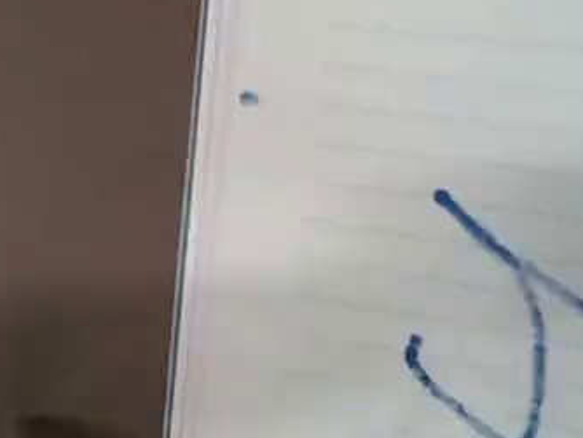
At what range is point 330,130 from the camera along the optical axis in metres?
0.142

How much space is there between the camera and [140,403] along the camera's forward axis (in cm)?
15.1

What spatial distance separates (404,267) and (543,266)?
0.088 feet

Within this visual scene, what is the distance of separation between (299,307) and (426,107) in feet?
0.160

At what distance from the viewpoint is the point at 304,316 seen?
0.471 feet

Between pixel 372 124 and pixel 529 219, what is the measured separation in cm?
3.6

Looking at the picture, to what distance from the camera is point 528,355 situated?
0.454ft

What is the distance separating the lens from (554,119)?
0.137 metres

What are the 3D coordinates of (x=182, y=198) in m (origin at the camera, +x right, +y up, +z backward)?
(-0.024, 0.005, -0.149)

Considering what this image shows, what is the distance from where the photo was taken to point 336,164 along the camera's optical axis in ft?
0.466

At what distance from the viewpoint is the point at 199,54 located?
147mm

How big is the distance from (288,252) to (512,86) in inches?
2.19

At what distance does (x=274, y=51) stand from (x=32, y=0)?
0.059m

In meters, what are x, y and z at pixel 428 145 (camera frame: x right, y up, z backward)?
(0.027, 0.015, -0.140)

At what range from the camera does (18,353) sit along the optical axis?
0.153 metres

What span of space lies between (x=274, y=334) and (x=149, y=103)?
0.058 metres

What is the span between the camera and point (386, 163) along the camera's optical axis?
14.1cm

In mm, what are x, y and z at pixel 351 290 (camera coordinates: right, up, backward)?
(12, -15, -142)
